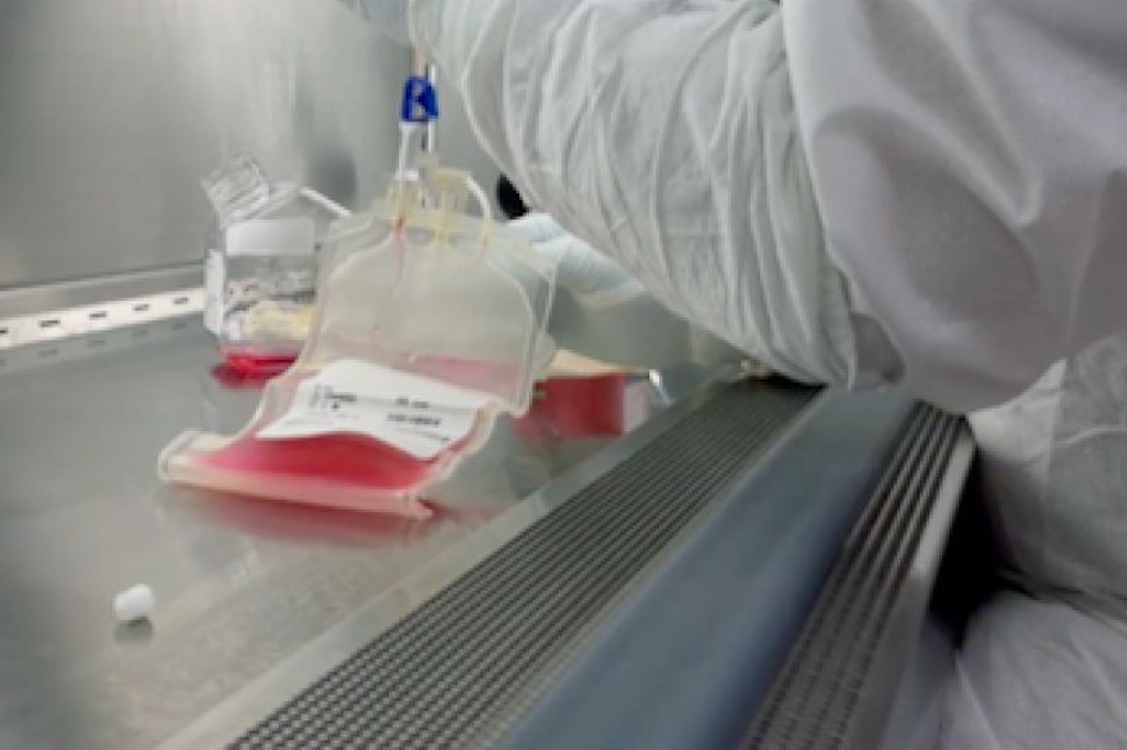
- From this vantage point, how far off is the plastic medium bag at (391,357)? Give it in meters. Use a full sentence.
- In this image, the depth of the plastic medium bag at (391,357) is roughly 0.996 meters.
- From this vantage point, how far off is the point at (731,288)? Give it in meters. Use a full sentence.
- In this image, the depth of the point at (731,288) is roughly 0.745 meters.
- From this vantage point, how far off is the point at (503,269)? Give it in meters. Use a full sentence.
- In this image, the depth of the point at (503,269) is roughly 1.033 meters.
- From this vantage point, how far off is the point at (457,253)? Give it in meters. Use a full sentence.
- In this image, the depth of the point at (457,253) is roughly 1.039 meters.
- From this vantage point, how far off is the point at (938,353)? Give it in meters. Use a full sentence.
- In this image, the depth of the point at (938,353) is roughly 0.699 meters.
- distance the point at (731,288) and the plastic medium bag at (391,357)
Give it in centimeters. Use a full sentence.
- The vector from the point at (731,288) to the plastic medium bag at (391,357) has a length of 29.4 centimeters.
